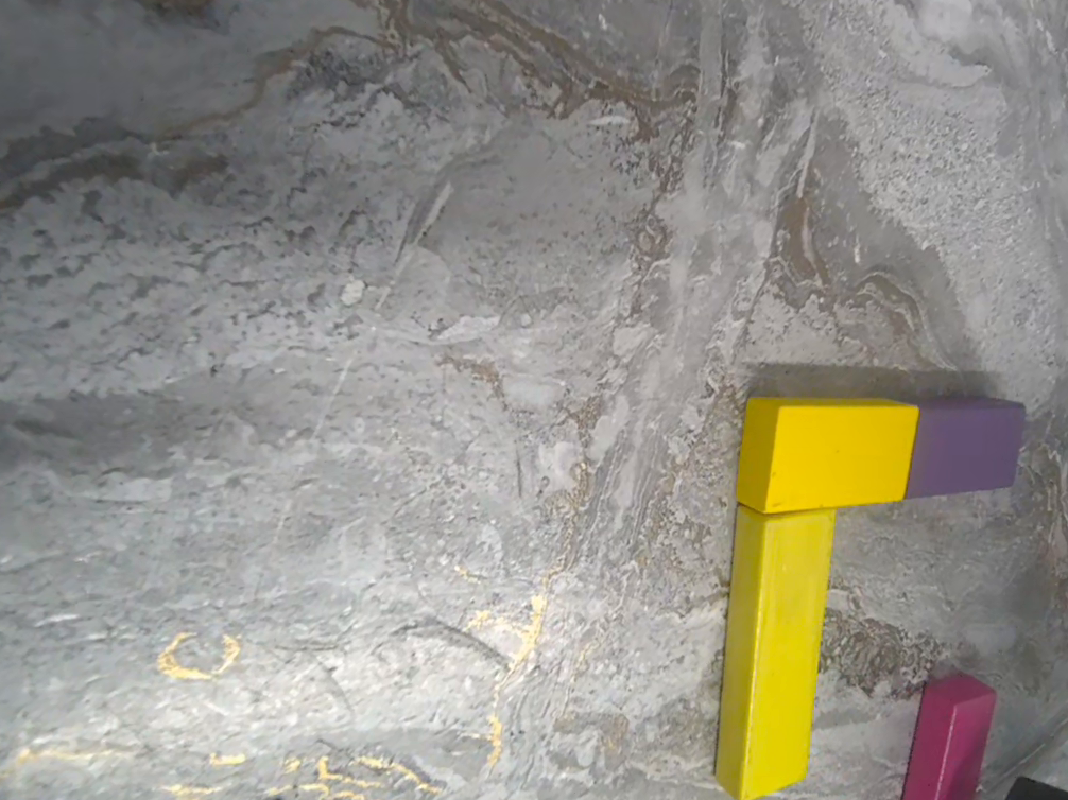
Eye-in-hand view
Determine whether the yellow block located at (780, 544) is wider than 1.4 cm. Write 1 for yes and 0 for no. 1
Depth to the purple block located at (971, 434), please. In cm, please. ~24.3 cm
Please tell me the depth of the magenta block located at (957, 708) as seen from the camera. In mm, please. ~279 mm
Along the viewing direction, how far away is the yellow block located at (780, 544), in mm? ~209 mm
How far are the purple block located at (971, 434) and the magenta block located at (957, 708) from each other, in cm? ~10.7 cm
